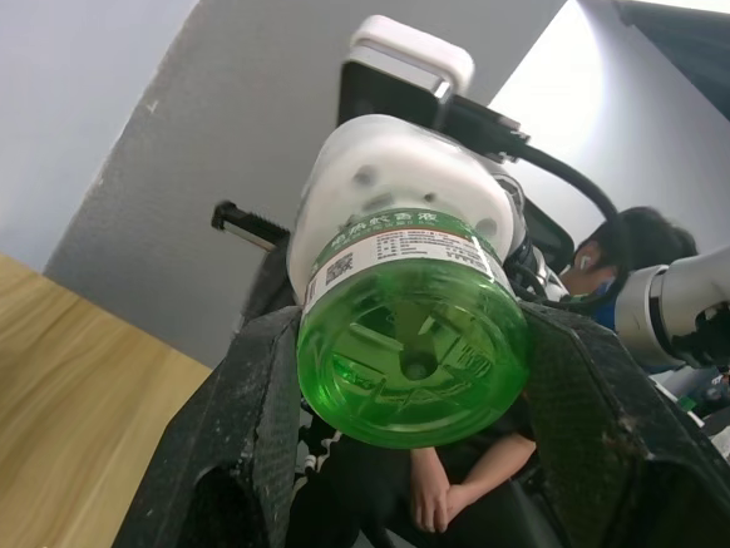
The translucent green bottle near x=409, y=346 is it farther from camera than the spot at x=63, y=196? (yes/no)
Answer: no
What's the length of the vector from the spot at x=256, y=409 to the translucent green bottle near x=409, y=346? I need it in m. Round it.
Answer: 0.04 metres
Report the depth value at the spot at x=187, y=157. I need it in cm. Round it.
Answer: 66 centimetres
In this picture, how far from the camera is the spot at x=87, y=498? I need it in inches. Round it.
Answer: 13 inches
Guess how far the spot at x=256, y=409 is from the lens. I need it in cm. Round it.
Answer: 7 centimetres
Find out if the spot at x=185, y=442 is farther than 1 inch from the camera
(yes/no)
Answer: yes
